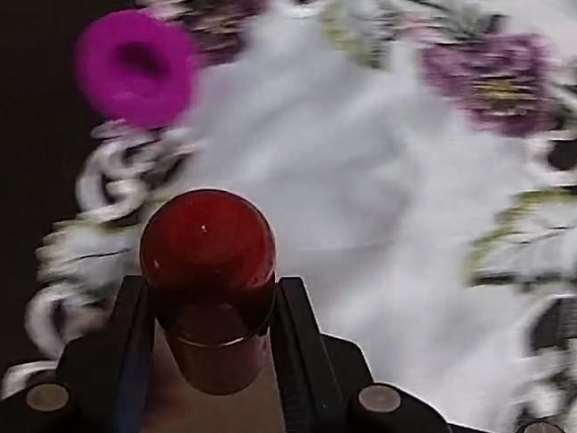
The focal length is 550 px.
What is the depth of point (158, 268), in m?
0.111
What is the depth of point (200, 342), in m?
0.113
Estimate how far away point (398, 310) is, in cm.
17.1
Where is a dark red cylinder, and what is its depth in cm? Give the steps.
Location: (210, 253)
Endpoints: (152, 292), (272, 292)
Span in the image = 272 - 152 = 120 px
True span ≈ 2.5 cm
Distance = focal length * true span / span in the image = 550 * 2.5 / 120 = 11.5 cm
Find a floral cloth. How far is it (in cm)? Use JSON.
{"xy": [483, 203], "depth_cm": 18.2}
